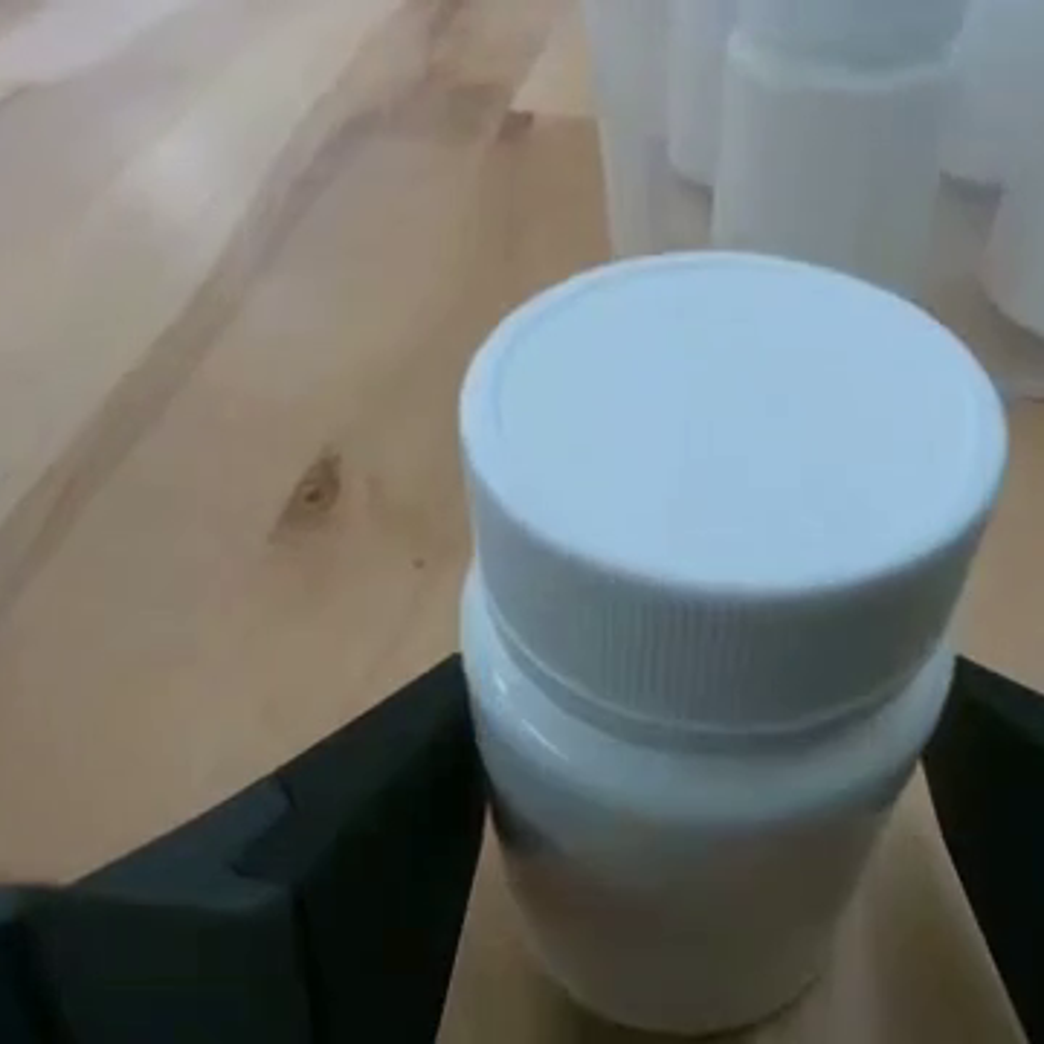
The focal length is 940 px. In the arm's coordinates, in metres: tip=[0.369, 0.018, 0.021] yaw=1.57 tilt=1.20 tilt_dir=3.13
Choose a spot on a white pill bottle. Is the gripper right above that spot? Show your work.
White pill bottle: pixel (717, 581)
Going straight down, the gripper lands at: (710, 696)
Error right in the picture ≈ -0.006 m
Error up in the picture ≈ -0.028 m (measured in the arm's xy plane; from this camera angle, the point appears above the landing spot)
Picture right, in the arm's axes = (cos(yaw), sin(yaw)) = (cos(1.57), sin(1.57)) = (0.001, 1.000)
Picture up, in the arm's axes = (-sin(yaw), cos(yaw)) = (-1.000, 0.001)
Move = error right · picture right + error up · picture up = -0.006 · (0.001, 1.000) + (-0.028) · (-1.000, 0.001) = (0.028, -0.006) m
New position = tip + move = (0.369, 0.018) + (0.028, -0.006) = (0.397, 0.012) m
Distance to move = √(0.028² + (-0.006)²) = 0.029 m
Lined up (within 0.02 m)? 0.029 ≥ 0.02, so no
